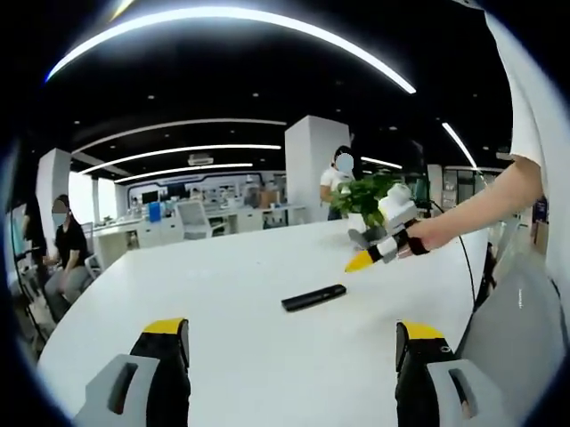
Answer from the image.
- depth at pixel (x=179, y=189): 4.09 m
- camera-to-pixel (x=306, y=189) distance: 3.44 m
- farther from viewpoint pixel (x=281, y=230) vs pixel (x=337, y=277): Pixel (x=281, y=230)
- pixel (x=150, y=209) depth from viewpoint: 2.51 m
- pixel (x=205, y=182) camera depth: 4.22 m
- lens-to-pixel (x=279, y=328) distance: 0.30 m
